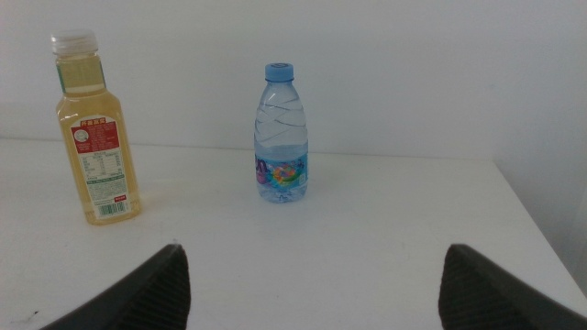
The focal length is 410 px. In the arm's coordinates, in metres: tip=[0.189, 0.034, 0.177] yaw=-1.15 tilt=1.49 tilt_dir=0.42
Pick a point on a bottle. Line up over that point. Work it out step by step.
Bottle: at (88, 106)
Where the gripper would land: below the image
Error right in the image ≈ -0.209 m
Error up in the image ≈ 0.299 m
Image right, in the arm's axes = (cos(yaw), sin(yaw)) = (cos(-1.15), sin(-1.15)) = (0.408, -0.913)
Image up, in the arm's axes = (-sin(yaw), cos(yaw)) = (0.913, 0.408)
Move = error right · image right + error up · image up = -0.209 · (0.408, -0.913) + 0.299 · (0.913, 0.408) = (0.188, 0.313) m
Target = tip + move = (0.189, 0.034) + (0.188, 0.313) = (0.377, 0.347) m
Length of the move = √(0.188² + 0.313²) = 0.365 m
Lined up to begin with (within 0.02 m)? 0.365 ≥ 0.02, so no
